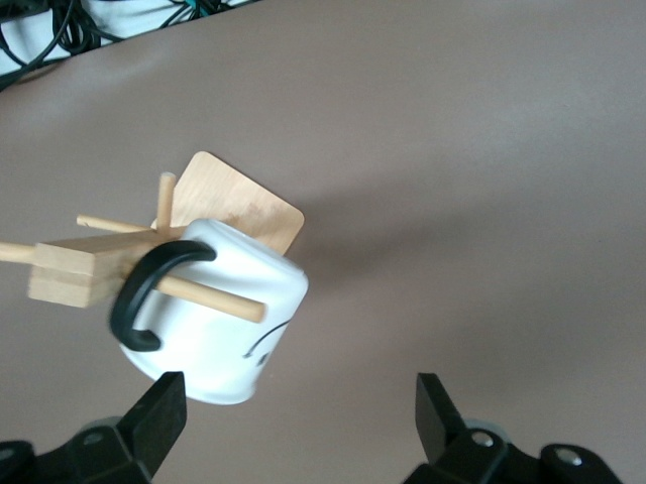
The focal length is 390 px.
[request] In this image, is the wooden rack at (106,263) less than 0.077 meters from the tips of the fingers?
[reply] nope
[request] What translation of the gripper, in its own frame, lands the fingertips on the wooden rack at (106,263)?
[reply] left by 0.097 meters, up by 0.051 meters, forward by 0.029 meters
